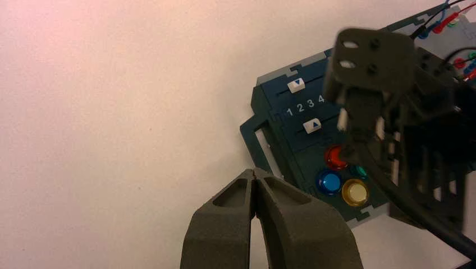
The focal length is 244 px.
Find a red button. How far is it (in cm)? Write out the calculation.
Position in the image: (335, 158)
Opposite edges: (330, 147), (339, 170)
Apparent size = sqrt((339 - 330)**2 + (170 - 147)**2) = 25 px
True size ~ 3.0 cm
Distance = focal length * true size / apparent size = 244 * 3.0 / 25 = 29.3 cm
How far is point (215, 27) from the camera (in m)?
0.429
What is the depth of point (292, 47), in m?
0.422
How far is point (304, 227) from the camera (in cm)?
7.4
